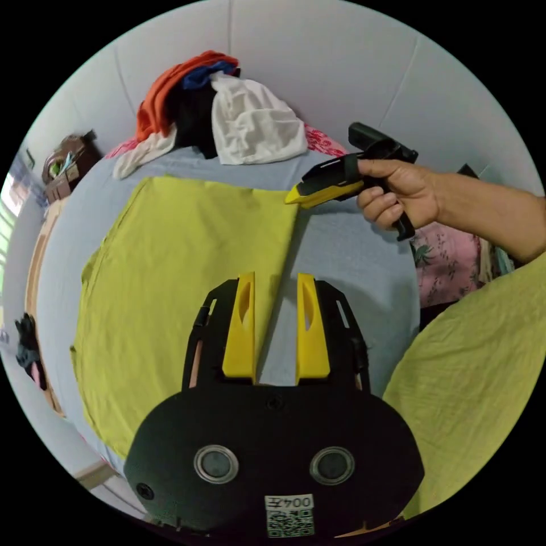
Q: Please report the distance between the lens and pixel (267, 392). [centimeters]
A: 5.0 centimeters from the camera.
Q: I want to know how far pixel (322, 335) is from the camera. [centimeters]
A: 7.8 centimeters.
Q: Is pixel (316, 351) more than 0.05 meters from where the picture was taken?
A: Yes
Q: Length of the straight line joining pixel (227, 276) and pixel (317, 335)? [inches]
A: The distance is about 8.2 inches.
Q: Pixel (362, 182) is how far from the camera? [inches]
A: It's roughly 7.4 inches from the lens.
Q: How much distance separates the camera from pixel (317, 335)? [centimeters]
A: Roughly 7.8 centimeters.
